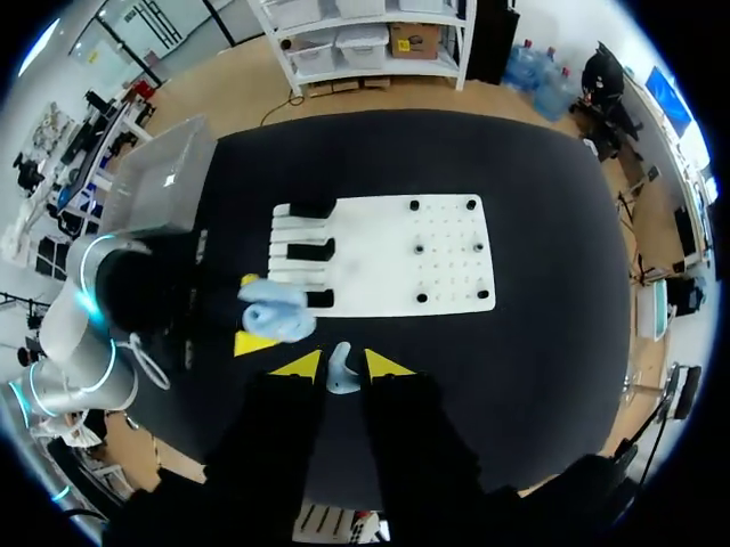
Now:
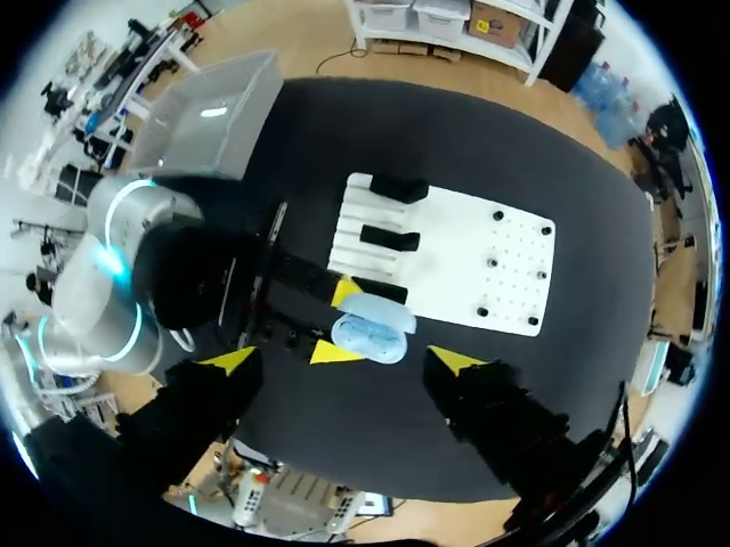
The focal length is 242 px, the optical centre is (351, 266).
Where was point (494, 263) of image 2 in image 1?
[420, 249]
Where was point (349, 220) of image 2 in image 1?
[279, 245]
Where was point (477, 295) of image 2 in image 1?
[412, 284]
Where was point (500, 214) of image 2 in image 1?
[415, 204]
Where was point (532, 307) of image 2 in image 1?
[477, 281]
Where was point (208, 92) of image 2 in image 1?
[160, 159]
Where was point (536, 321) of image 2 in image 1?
[487, 294]
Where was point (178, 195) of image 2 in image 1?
[134, 242]
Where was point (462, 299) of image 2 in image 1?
[396, 291]
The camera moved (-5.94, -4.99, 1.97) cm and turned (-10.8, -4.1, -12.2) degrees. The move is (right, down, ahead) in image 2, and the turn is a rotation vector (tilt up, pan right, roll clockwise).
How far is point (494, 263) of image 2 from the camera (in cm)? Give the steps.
Match in image 1: (420, 249)
Lens distortion: too large to triangulate
Depth ≈ 25.3 cm
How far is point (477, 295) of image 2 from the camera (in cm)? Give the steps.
Match in image 1: (412, 284)
Lens distortion: too large to triangulate
Depth ≈ 26.2 cm
